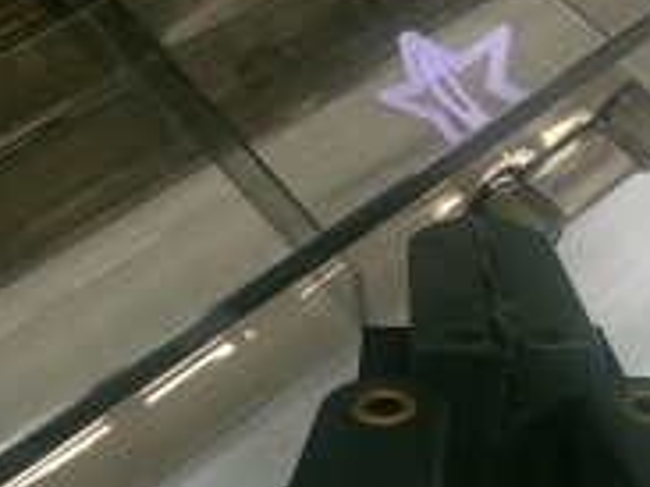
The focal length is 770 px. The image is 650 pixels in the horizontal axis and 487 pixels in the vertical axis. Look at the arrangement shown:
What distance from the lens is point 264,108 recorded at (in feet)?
0.588

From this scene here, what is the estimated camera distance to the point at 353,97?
18.4 centimetres

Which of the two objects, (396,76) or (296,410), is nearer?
(296,410)

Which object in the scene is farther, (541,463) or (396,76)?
(396,76)

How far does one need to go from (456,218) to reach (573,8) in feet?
0.391

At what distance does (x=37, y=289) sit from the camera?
0.546 ft

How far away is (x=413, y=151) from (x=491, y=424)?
4.13 inches

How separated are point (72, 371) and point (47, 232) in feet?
0.103

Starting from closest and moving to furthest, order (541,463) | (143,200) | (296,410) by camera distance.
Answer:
(541,463) < (296,410) < (143,200)

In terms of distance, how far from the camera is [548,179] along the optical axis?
94mm

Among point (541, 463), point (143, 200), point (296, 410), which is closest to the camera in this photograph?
point (541, 463)

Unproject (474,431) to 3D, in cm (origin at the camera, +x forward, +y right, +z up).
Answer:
(7.6, 1.5, -1.9)

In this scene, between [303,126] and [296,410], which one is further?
[303,126]

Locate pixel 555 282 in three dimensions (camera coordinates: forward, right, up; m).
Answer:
(0.085, 0.026, -0.004)

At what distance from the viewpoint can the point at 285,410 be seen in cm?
14.0

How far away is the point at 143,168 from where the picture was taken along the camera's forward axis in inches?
6.78

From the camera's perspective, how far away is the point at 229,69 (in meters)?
0.178

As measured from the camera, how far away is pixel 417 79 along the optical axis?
0.606 feet

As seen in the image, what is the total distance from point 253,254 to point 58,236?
0.137ft

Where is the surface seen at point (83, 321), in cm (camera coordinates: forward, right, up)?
(16.1, -4.8, -1.6)

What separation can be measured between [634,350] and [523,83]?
71 mm

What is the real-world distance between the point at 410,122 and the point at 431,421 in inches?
4.63

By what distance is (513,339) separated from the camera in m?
0.076
